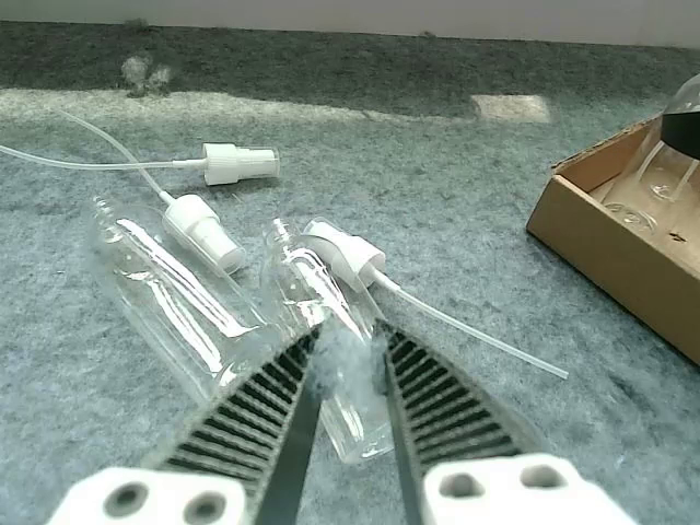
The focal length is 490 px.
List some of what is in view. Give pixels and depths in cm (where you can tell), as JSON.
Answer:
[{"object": "thin tube", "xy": [446, 318], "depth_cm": 22.3}, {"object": "clear open-necked plastic bottle", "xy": [313, 290]}, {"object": "grey felt table cover", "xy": [100, 427], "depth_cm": 18.6}]

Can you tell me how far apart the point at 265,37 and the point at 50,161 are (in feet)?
0.666

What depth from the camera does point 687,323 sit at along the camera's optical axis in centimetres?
23.5

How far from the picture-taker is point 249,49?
386mm

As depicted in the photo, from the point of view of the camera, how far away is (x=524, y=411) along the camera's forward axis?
0.215 meters

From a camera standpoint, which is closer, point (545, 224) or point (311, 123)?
point (545, 224)

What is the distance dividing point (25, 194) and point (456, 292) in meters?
0.229

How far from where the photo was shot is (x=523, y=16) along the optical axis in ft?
1.480

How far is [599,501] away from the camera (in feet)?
0.234

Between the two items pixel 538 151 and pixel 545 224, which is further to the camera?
pixel 538 151

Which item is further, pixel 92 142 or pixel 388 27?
pixel 388 27

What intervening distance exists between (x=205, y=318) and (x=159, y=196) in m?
0.088

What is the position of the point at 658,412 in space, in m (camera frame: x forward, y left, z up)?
(0.224, -0.140, -0.069)

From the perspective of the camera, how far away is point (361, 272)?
0.762 ft

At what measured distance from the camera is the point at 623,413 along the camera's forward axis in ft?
0.724

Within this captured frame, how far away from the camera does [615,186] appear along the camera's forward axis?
1.084 feet

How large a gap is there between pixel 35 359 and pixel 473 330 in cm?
18.3

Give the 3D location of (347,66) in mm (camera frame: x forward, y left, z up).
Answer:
(391, 2, 154)
